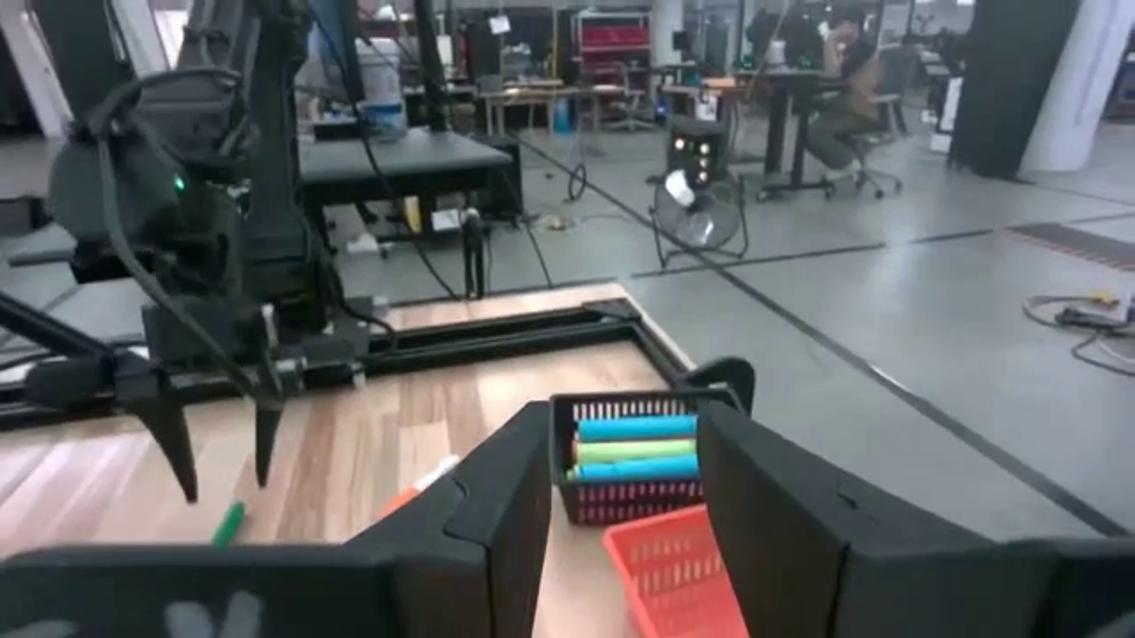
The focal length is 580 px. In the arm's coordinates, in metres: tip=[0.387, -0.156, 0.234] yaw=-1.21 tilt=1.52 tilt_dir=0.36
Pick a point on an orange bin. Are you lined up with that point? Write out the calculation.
Orange bin: at (664, 552)
Where the gripper would land if it went straight down: below the picture
Gap right in the picture: about 0.056 m
Gap up in the picture: about 0.177 m
Picture right, in the arm's axes = (cos(yaw), sin(yaw)) = (cos(-1.21), sin(-1.21)) = (0.353, -0.936)
Picture up, in the arm's axes = (-sin(yaw), cos(yaw)) = (0.936, 0.353)
Move = gap right * picture right + gap up * picture up = 0.056 * (0.353, -0.936) + 0.177 * (0.936, 0.353) = (0.185, 0.010) m
Goal = tip + move = (0.387, -0.156) + (0.185, 0.010) = (0.572, -0.146) m
Distance to move = sqrt(0.185^2 + 0.010^2) = 0.185 m
Lined up (within 0.02 m)? 0.185 >= 0.02, so no
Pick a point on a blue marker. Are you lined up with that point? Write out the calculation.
Blue marker: at (625, 427)
Where the gripper would land if it went straight down: below the picture
Gap right in the picture: about 0.042 m
Gap up in the picture: about 0.304 m
Picture right, in the arm's axes = (cos(yaw), sin(yaw)) = (cos(-1.21), sin(-1.21)) = (0.353, -0.936)
Picture up, in the arm's axes = (-sin(yaw), cos(yaw)) = (0.936, 0.353)
Move = gap right * picture right + gap up * picture up = 0.042 * (0.353, -0.936) + 0.304 * (0.936, 0.353) = (0.299, 0.068) m
Goal = tip + move = (0.387, -0.156) + (0.299, 0.068) = (0.686, -0.088) m
Distance to move = sqrt(0.299^2 + 0.068^2) = 0.307 m
Lined up (within 0.02 m)? 0.307 >= 0.02, so no
